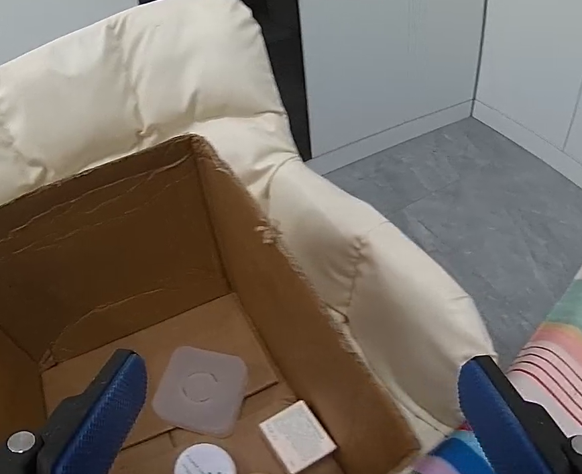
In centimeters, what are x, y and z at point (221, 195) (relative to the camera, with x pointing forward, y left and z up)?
(32.8, 5.6, 3.4)

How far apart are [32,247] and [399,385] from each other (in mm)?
373

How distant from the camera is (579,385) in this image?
30.7 centimetres

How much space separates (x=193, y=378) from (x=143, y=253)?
132 mm

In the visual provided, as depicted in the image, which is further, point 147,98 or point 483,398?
point 147,98

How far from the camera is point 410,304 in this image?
34.0 centimetres

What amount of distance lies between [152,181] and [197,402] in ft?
0.673

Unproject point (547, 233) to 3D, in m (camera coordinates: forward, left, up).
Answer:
(1.030, -0.740, 0.011)

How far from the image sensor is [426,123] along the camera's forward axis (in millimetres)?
1401

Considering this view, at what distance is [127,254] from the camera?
38.5 cm

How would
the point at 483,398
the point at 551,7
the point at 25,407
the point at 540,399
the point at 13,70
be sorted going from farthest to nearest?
1. the point at 551,7
2. the point at 13,70
3. the point at 25,407
4. the point at 540,399
5. the point at 483,398

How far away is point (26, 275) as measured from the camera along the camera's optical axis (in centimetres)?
34.0

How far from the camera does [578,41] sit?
0.922 meters

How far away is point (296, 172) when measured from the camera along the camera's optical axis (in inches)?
18.44

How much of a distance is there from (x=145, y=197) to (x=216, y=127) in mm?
170

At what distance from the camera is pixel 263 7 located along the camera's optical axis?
868 mm

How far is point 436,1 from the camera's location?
3.535 ft

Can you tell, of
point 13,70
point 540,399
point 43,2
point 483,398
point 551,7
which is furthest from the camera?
point 551,7

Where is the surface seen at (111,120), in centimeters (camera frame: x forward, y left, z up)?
(46.0, 22.0, 14.3)

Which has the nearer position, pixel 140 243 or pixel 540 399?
pixel 540 399

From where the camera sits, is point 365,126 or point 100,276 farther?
point 365,126

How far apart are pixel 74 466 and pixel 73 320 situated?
1.286ft

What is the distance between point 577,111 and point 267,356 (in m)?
1.248
